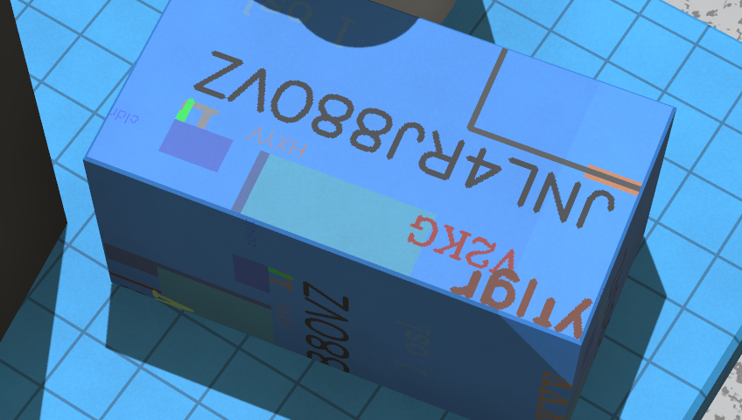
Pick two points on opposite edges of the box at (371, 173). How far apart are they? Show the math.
Physical span ≈ 9.5 cm
Edge pixels: (307, 356), (426, 19)
Span in pixels = √((426 − 307)² + (356 − 19)²) = 357 px
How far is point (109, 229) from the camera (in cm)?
55.2
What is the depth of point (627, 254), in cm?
55.0
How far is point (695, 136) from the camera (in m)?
0.605
